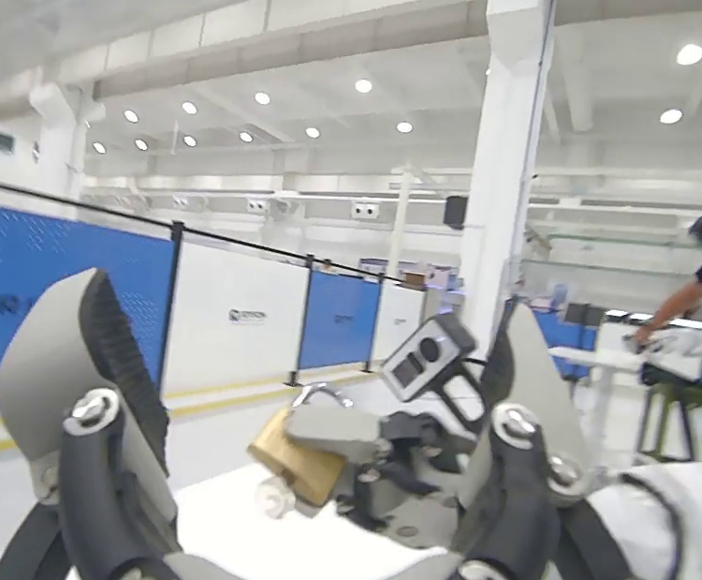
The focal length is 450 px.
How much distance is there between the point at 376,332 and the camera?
4.995 metres

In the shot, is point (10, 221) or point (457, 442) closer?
point (457, 442)

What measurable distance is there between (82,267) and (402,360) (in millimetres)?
2278

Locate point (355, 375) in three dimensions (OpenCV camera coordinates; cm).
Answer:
(3.9, 84.4, 443.8)

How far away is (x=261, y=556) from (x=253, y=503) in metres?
0.119

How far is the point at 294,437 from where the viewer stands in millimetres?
216

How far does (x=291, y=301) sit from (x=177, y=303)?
3.724ft

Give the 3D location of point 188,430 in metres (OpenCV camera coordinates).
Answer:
(-0.882, 0.763, 2.367)

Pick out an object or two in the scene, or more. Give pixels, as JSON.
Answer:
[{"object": "key", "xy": [272, 499]}]

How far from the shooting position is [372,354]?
4.985 meters

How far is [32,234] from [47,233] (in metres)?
0.068

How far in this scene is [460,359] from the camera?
0.997 feet

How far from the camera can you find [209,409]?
2729mm

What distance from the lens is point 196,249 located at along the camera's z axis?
274.6cm

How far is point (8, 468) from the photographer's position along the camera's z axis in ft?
5.282

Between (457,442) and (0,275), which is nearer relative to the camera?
(457,442)

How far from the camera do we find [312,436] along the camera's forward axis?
0.217 meters
